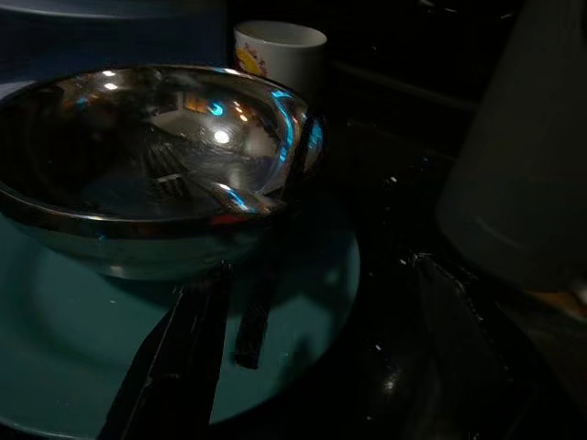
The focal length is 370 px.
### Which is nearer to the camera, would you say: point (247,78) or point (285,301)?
point (285,301)

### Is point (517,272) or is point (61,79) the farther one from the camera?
point (517,272)

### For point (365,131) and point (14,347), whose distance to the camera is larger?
point (365,131)

